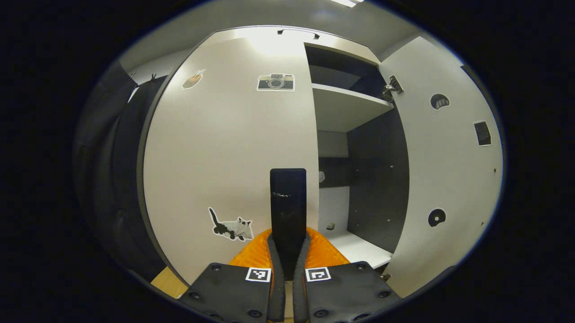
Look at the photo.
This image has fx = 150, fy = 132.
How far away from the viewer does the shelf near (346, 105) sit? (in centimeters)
31.8 centimetres
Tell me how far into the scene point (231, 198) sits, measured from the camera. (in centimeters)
16.1 centimetres
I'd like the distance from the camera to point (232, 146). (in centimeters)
16.9 centimetres
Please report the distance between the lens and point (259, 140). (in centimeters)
17.5 centimetres
